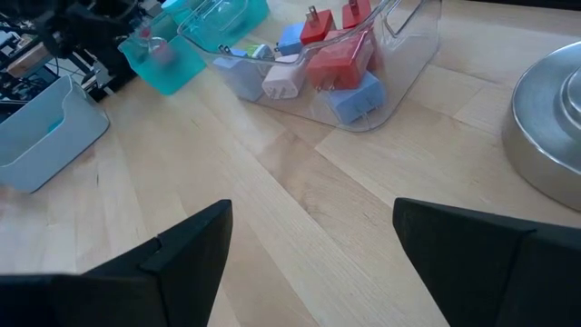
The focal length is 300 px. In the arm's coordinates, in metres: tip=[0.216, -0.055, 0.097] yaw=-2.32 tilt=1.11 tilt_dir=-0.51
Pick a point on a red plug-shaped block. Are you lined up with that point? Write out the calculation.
Red plug-shaped block: pixel (320, 24)
Going straight down, the gripper lands at: (382, 294)
Offset right in the image ≈ -0.002 m
Offset up in the image ≈ 0.249 m
Image right, in the arm's axes = (cos(yaw), sin(yaw)) = (cos(-2.32), sin(-2.32)) = (-0.681, -0.732)
Image up, in the arm's axes = (-sin(yaw), cos(yaw)) = (0.732, -0.681)
Move = offset right × image right + offset up × image up = -0.002 × (-0.681, -0.732) + 0.249 × (0.732, -0.681) = (0.184, -0.168) m
New position = tip + move = (0.216, -0.055) + (0.184, -0.168) = (0.400, -0.223) m
Length of the move = √(0.184² + (-0.168)²) = 0.249 m
Lined up (within 0.02 m)? 0.249 ≥ 0.02, so no
